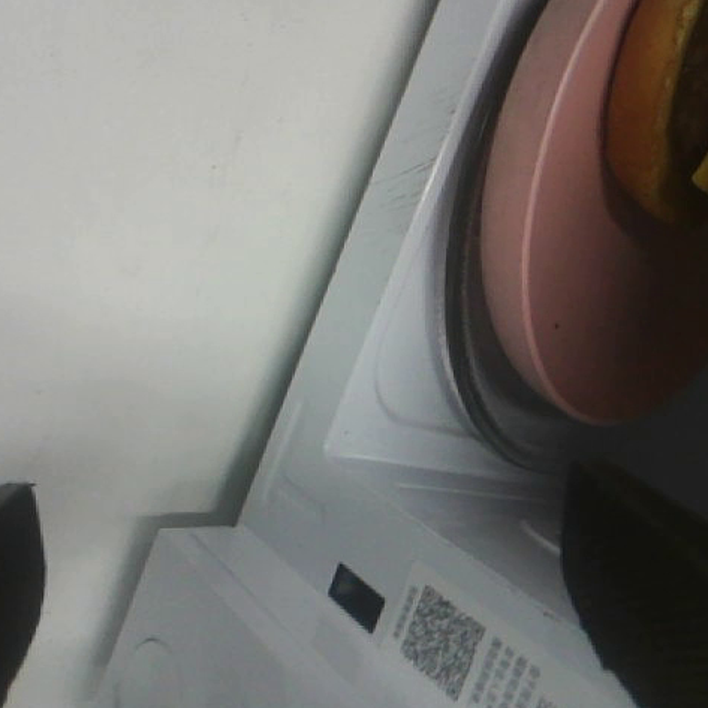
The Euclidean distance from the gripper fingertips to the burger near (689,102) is 23.5 centimeters.
